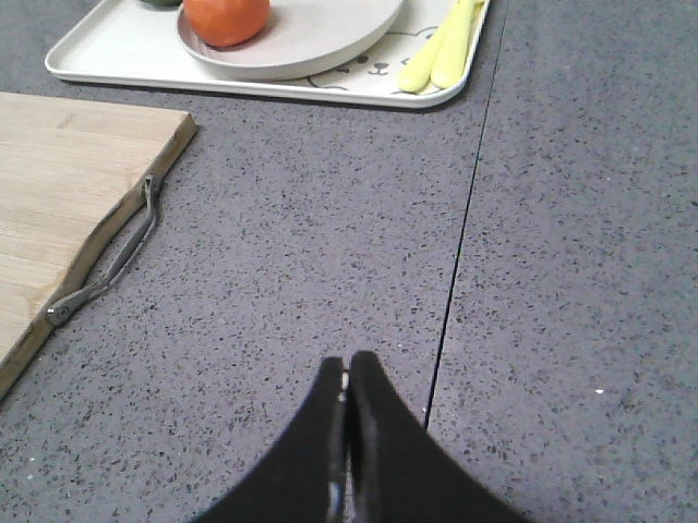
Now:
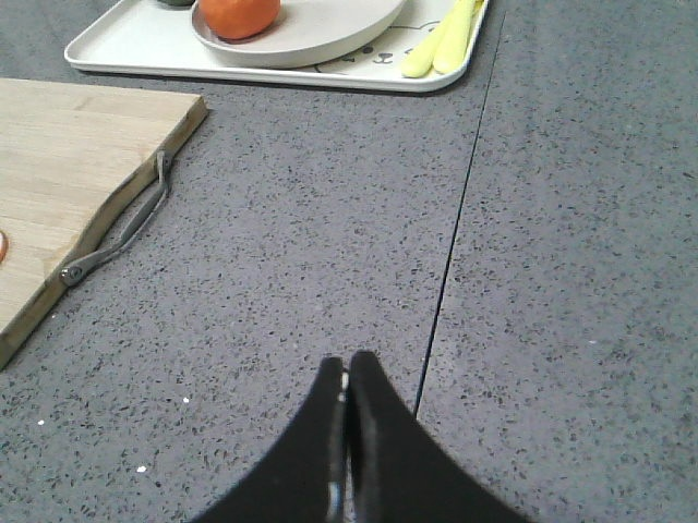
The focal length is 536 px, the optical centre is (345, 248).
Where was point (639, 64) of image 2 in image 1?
[646, 78]
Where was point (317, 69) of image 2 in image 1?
[311, 81]
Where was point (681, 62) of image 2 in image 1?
[689, 75]
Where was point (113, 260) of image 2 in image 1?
[102, 297]
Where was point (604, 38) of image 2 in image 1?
[609, 47]
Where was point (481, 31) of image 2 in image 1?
[481, 38]
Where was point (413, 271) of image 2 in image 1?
[413, 311]
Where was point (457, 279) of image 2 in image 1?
[458, 320]
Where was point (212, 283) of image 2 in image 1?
[204, 323]
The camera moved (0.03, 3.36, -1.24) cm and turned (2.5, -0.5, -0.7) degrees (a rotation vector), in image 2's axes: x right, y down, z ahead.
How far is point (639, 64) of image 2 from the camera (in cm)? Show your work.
In image 1: (646, 78)
Lens distortion: small
Corrected for the turn = (646, 78) rotated by (-2.5, 0.5, 0.7) degrees = (650, 106)
Parallax in y = 106 − 64 = 42 px
Pixels from centre = 106 − 248 = -142 px
Depth = (focal length × move down − pixels from centre × move ahead) ÷ parallax = (536 × 3.36 − (-142) × (-1.24)) ÷ 42 = (1800.96 − 176.08) ÷ 42 = 1624.88 ÷ 42 = 38.7 cm
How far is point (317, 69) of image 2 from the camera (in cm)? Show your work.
In image 1: (311, 81)
Lens distortion: small
Corrected for the turn = (311, 81) rotated by (-2.5, 0.5, 0.7) degrees = (318, 106)
Parallax in y = 106 − 69 = 37 px
Pixels from centre = 106 − 248 = -142 px
Depth = (focal length × move down − pixels from centre × move ahead) ÷ parallax = (536 × 3.36 − (-142) × (-1.24)) ÷ 37 = (1800.96 − 176.08) ÷ 37 = 1624.88 ÷ 37 = 43.9 cm
